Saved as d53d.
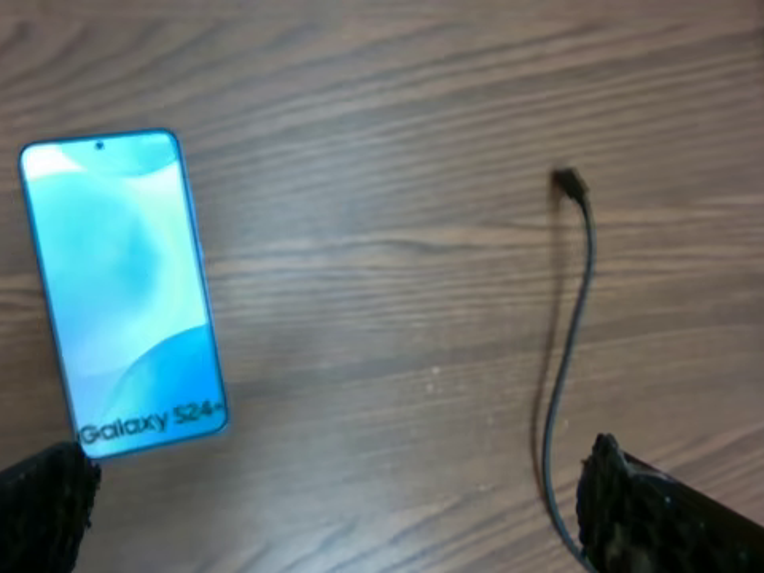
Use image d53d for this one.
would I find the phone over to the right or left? Left.
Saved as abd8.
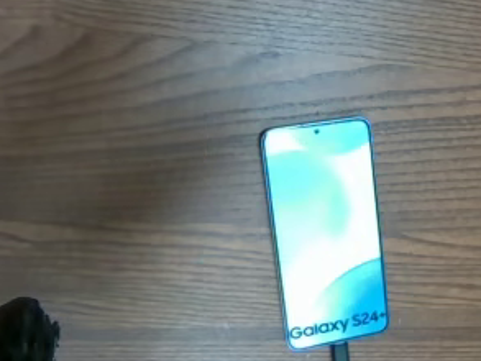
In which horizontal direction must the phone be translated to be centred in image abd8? Left.
